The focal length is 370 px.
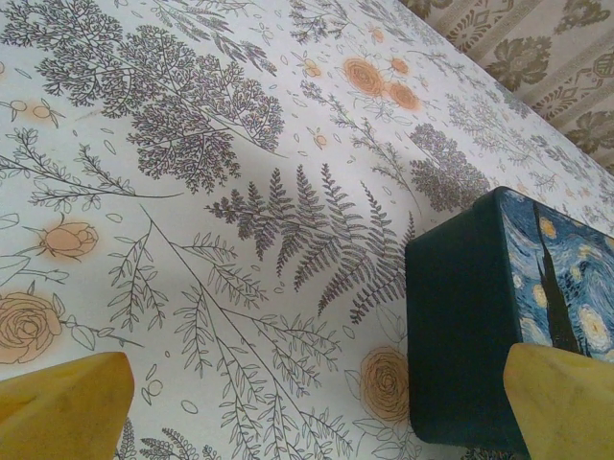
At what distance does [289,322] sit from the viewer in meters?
0.19

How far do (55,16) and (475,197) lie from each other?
12.45 inches

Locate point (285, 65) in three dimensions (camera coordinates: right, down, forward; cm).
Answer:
(-1.8, -12.1, 27.3)

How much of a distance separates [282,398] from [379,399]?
0.06 meters

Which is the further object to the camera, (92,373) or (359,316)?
(359,316)

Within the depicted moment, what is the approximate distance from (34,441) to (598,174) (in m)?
0.58

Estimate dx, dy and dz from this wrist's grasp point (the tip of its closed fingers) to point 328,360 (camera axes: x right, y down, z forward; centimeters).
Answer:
(0.8, 3.4, 10.2)

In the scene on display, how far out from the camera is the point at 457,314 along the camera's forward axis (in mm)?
194

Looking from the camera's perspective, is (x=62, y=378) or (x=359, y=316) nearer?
(x=62, y=378)

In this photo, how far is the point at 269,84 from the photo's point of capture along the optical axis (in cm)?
25.7

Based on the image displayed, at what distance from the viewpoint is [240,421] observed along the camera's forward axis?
6.49 inches

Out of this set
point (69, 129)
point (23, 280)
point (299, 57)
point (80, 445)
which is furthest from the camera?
point (299, 57)

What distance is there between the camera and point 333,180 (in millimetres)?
249

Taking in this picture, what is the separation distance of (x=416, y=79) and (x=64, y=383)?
1.182 ft

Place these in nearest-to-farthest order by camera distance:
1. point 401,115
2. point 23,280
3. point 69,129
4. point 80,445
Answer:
point 80,445 → point 23,280 → point 69,129 → point 401,115

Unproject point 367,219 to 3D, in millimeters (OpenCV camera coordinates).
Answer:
(38, -7, 249)

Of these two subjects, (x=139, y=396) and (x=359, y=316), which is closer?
(x=139, y=396)

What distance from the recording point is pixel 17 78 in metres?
0.18

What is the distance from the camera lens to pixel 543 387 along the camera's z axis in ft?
0.26

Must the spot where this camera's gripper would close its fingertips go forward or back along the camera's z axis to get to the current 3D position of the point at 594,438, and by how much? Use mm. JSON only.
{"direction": "back", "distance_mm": 28}

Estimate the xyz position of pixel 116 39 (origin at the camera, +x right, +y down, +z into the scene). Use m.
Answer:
(-0.112, -0.111, 0.214)

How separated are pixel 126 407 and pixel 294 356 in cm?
10.4

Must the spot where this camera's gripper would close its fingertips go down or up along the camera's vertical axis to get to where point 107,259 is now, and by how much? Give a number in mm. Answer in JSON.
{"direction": "up", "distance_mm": 22}

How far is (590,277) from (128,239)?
9.60 inches

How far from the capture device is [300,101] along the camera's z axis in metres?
0.27

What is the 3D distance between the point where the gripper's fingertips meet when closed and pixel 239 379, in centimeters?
9.2

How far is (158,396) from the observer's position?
6.07 inches
